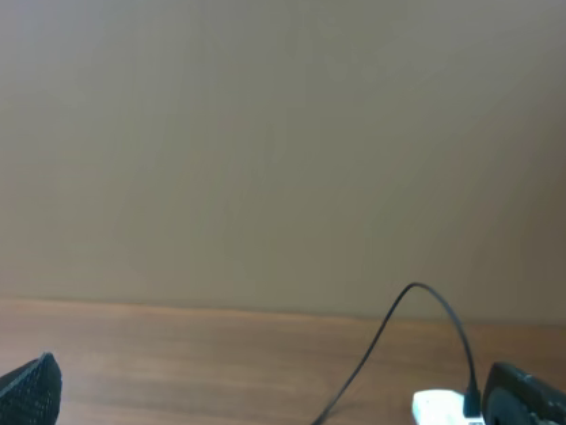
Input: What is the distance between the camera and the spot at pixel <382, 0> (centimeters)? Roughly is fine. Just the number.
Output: 55
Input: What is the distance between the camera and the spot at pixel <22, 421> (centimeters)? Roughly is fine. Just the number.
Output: 8
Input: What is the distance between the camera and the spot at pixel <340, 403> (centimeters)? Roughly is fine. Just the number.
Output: 51
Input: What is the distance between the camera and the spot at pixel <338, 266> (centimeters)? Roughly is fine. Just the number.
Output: 68
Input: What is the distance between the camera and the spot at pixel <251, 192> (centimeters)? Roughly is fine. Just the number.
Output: 66
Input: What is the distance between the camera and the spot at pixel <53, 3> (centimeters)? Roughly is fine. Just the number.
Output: 62
